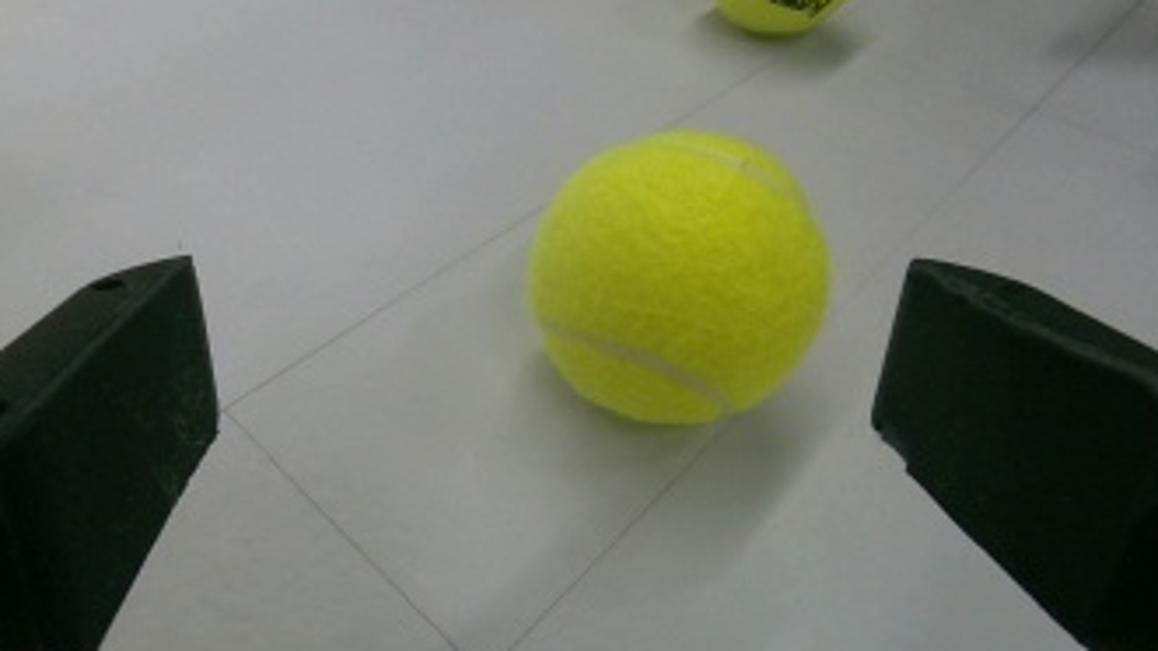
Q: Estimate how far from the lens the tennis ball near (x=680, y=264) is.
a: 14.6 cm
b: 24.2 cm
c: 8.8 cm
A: a
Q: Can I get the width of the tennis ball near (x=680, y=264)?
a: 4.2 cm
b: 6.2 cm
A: b
